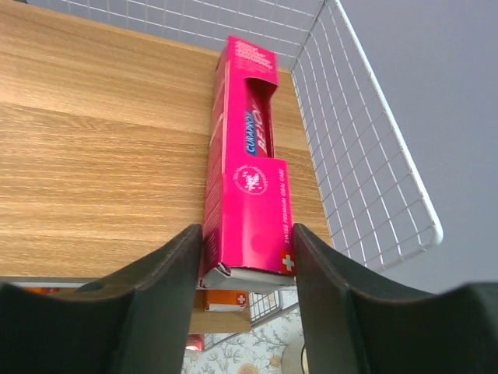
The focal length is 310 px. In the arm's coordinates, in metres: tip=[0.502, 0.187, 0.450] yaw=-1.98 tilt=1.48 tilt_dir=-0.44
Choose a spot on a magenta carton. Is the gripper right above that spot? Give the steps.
Magenta carton: at (247, 217)
Where the gripper would land: (246, 229)
Gap right in the picture ≈ -0.004 m
Gap up in the picture ≈ -0.002 m
Picture right, in the arm's axes = (cos(yaw), sin(yaw)) = (cos(-1.98), sin(-1.98)) = (-0.398, -0.917)
Picture up, in the arm's axes = (-sin(yaw), cos(yaw)) = (0.917, -0.398)
Move = gap right × picture right + gap up × picture up = -0.004 × (-0.398, -0.917) + (-0.002) × (0.917, -0.398) = (0.000, 0.004) m
New position = tip + move = (0.502, 0.187) + (0.000, 0.004) = (0.502, 0.191) m
Length of the move = √(0.000² + 0.004²) = 0.004 m
Lined up (within 0.02 m)? 0.004 < 0.02, so yes
